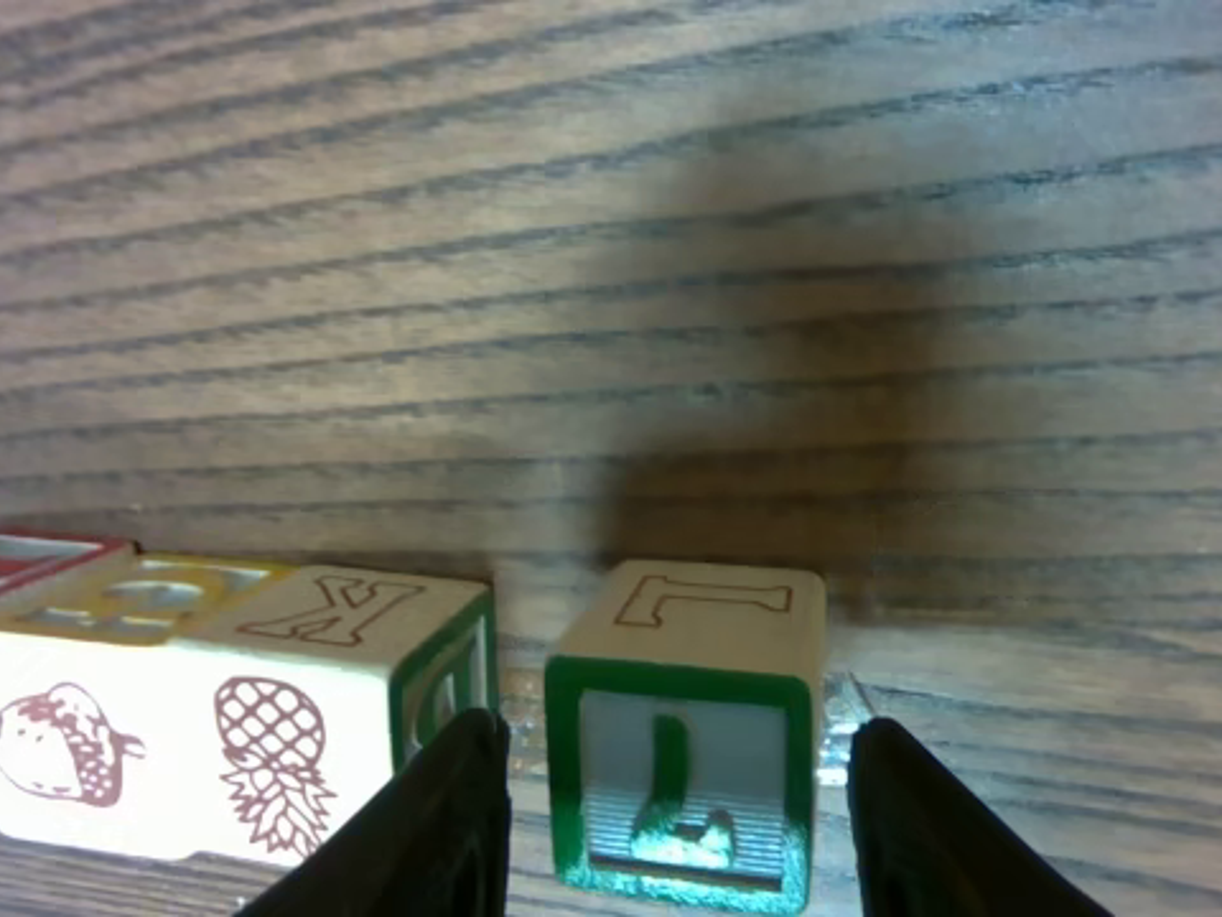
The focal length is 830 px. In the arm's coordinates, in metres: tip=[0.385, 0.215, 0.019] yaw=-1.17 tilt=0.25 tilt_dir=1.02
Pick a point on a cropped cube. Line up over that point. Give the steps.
Cropped cube: pixel (683, 676)
Where the gripper would land: (698, 759)
Gap right in the image ≈ 0.000 m
Gap up in the image ≈ 0.014 m
Image right, in the arm's axes = (cos(yaw), sin(yaw)) = (cos(-1.17), sin(-1.17)) = (0.390, -0.921)
Image up, in the arm's axes = (-sin(yaw), cos(yaw)) = (0.921, 0.390)
Move = gap right × image right + gap up × image up = 0.000 × (0.390, -0.921) + 0.014 × (0.921, 0.390) = (0.013, 0.005) m
New position = tip + move = (0.385, 0.215) + (0.013, 0.005) = (0.398, 0.220) m
Length of the move = √(0.013² + 0.005²) = 0.014 m
Lined up already (within 0.02 m)? 0.014 < 0.02, so yes
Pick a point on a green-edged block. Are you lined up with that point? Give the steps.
Green-edged block: pixel (675, 867)
Where the gripper would land: (698, 759)
Gap right in the image ≈ 0.000 m
Gap up in the image ≈ -0.006 m
Image right, in the arm's axes = (cos(yaw), sin(yaw)) = (cos(-1.17), sin(-1.17)) = (0.390, -0.921)
Image up, in the arm's axes = (-sin(yaw), cos(yaw)) = (0.921, 0.390)
Move = gap right × image right + gap up × image up = 0.000 × (0.390, -0.921) + (-0.006) × (0.921, 0.390) = (-0.006, -0.002) m
New position = tip + move = (0.385, 0.215) + (-0.006, -0.002) = (0.379, 0.213) m
Length of the move = √((-0.006)² + (-0.002)²) = 0.006 m
Lined up (within 0.02 m)? 0.006 < 0.02, so yes
